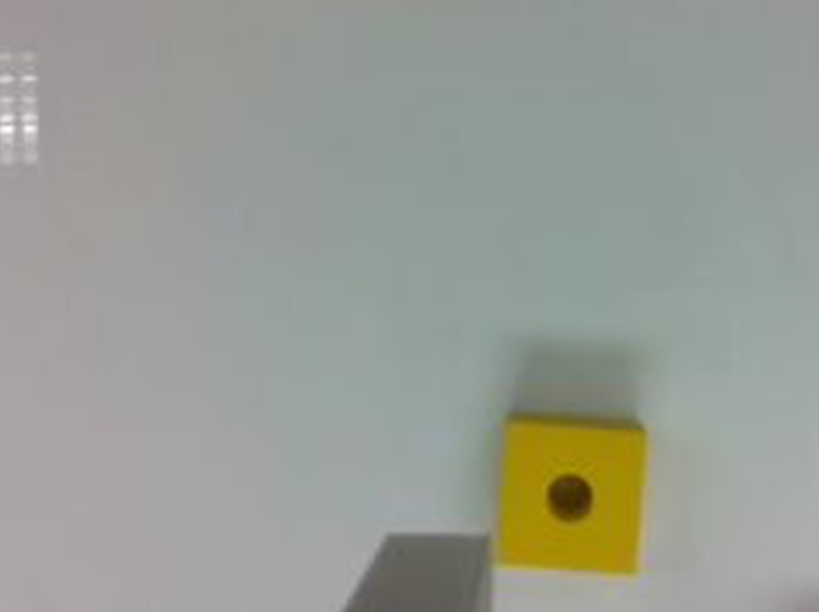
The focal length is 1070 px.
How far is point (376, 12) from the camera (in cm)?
39.1
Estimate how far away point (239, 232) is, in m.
0.392
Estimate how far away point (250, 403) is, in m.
0.392
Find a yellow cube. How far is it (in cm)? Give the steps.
Pixel: (572, 491)
Edge pixels: (566, 569), (576, 419)
Apparent span = sqrt((576 - 566)^2 + (569 - 419)^2) = 150 px
Actual span: about 5.1 cm
Distance = focal length * actual span / apparent span = 1070 * 5.1 / 150 = 36.4 cm
